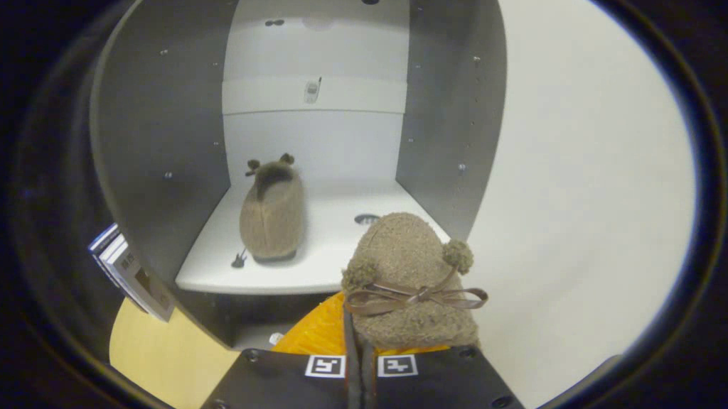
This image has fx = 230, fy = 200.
So how far away from us is the point at (314,255) in this picture? No need to be exact. Around 232 millimetres
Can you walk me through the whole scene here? A gripper is holding a fuzzy brown slipper with pom-poms and a ribbon bow in front of an open cabinet with dark side panels and a white shelf. A similar brown slipper already sits on the shelf. There are some books on a light wood surface to the left, and a plain pale wall on the right.
Which one is closer up, the point at (372,220) or the open shoe cabinet located at (171,151)? The open shoe cabinet located at (171,151)
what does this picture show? A wrist-camera view of a gripper with a fuzzy brown slipper in front of an open cabinet that has another slipper on its shelf.
please estimate depth for the point at (175,204)
No need to be exact. Around 196 millimetres
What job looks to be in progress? It looks like a pair of slippers is being put into or taken out of a cabinet.
Camera-to-point at (308,260) range? No need to be exact. Around 224 millimetres
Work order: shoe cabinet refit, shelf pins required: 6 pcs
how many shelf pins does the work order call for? It calls for 6 pcs.
